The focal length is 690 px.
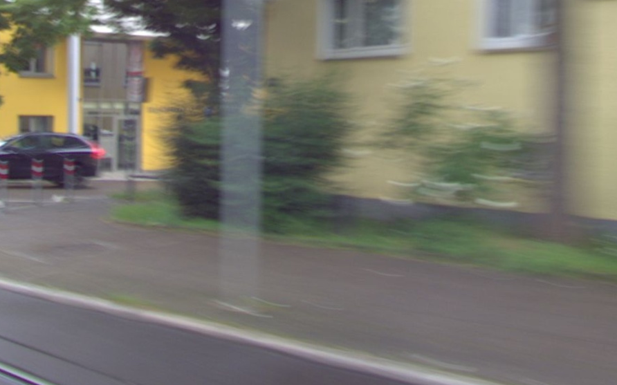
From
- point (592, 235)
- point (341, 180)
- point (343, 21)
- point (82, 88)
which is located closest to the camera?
point (592, 235)

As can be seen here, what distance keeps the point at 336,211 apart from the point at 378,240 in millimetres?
627

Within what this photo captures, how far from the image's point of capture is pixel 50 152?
19.8 meters

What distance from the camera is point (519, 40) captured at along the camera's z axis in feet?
32.4

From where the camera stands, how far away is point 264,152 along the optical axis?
8697mm

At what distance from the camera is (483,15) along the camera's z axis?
10.2 m

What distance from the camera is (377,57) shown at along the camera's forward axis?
12221mm

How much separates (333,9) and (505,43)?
417 cm

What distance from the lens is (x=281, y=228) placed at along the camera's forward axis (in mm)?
8928

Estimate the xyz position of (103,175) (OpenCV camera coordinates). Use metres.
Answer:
(-6.27, -0.51, 20.66)

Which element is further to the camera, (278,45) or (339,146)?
(278,45)

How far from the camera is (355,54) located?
1269cm

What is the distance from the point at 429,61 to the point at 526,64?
5.82 feet

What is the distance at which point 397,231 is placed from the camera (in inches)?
410

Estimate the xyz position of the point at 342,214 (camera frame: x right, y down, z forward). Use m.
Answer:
(0.41, 0.26, 8.84)

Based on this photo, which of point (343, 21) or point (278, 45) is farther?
point (278, 45)

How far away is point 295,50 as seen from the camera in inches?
551

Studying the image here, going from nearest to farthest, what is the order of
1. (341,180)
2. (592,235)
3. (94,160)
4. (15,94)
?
(592,235)
(341,180)
(94,160)
(15,94)

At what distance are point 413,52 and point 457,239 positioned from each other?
4.42 m

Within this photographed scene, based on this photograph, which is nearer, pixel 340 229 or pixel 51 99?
pixel 340 229

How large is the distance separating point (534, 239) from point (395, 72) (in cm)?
434

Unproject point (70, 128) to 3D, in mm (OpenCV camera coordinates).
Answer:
(-9586, -2463, 26916)

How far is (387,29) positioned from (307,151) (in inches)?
188
